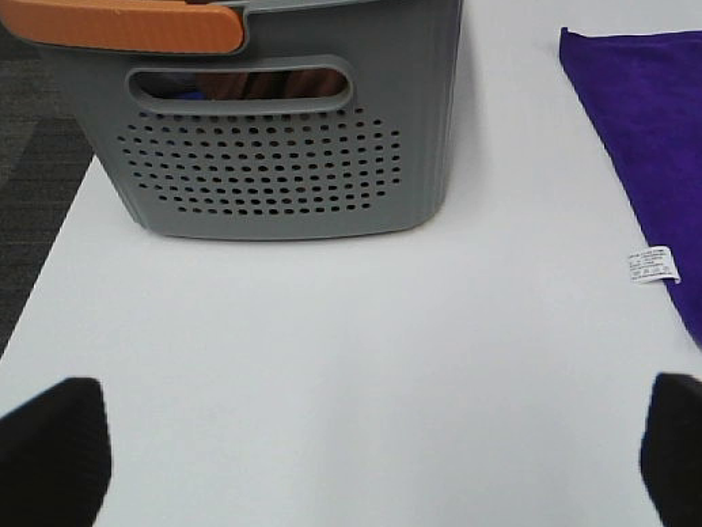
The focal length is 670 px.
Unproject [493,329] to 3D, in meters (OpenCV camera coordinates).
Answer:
(0.089, 0.041, 0.417)

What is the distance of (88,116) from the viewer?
0.391 meters

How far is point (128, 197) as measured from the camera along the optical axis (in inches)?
17.56

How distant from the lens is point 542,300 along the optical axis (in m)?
0.428

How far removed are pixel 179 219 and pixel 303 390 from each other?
146 millimetres

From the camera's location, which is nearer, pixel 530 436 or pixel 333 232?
pixel 530 436

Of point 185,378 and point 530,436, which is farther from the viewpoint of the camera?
point 185,378

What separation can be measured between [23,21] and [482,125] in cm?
33.3

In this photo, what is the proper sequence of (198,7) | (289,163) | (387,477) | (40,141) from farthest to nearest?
(40,141)
(289,163)
(387,477)
(198,7)

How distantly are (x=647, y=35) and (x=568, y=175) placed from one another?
200mm

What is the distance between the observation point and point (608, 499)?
1.144 ft

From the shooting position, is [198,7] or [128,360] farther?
[128,360]

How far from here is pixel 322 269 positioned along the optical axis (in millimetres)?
455

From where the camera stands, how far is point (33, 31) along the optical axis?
1.120 ft

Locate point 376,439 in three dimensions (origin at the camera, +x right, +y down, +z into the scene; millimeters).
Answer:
(15, 98, 377)

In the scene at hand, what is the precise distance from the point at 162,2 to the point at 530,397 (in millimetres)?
287

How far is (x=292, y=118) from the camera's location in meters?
0.374

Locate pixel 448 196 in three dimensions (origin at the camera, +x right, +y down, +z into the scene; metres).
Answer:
(0.072, -0.050, 0.490)

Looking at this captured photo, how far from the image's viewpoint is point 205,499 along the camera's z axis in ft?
1.193

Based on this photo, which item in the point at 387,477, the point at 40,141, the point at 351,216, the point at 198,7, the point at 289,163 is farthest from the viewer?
the point at 40,141

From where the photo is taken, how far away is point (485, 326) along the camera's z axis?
0.418 m

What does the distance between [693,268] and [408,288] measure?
0.188m

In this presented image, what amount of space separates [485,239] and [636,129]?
169mm
